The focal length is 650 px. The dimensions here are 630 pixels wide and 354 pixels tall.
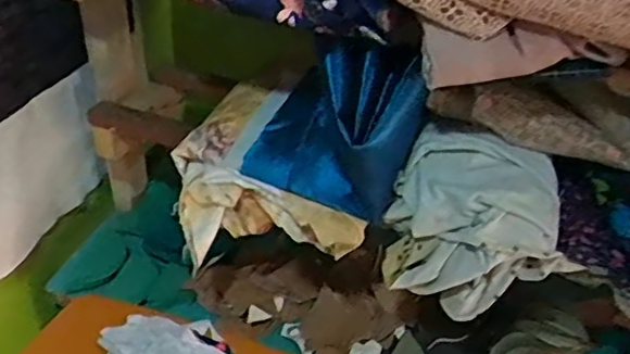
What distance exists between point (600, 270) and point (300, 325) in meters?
0.41

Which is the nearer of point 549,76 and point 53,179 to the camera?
point 549,76

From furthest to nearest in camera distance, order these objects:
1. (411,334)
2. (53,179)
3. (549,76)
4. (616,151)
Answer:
(53,179) → (411,334) → (616,151) → (549,76)

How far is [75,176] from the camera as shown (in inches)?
42.05

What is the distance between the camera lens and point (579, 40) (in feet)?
1.96

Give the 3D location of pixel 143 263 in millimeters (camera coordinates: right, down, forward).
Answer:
(-265, 134, 1012)

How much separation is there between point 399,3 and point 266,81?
44.2 centimetres

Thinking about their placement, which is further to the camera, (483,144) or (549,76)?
(483,144)

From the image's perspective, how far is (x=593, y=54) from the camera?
609 mm

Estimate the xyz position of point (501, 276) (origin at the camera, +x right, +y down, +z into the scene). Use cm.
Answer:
(20.8, 11.1, 72.8)

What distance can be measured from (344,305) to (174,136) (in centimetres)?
34.0

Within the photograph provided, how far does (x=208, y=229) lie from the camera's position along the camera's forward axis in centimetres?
79.4

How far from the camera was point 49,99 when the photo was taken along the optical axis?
3.145ft

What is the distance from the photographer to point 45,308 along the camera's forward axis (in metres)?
1.05

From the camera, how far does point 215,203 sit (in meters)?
0.78

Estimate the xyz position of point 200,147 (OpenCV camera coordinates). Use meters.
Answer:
(-0.137, -0.036, 0.783)

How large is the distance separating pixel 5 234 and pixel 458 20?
70.6cm

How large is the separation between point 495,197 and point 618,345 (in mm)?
388

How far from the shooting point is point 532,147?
2.399ft

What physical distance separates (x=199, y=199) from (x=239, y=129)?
9.7 centimetres

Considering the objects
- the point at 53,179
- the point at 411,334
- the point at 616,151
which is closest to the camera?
the point at 616,151

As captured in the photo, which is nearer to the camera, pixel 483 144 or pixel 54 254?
pixel 483 144

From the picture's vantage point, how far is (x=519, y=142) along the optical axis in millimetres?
731
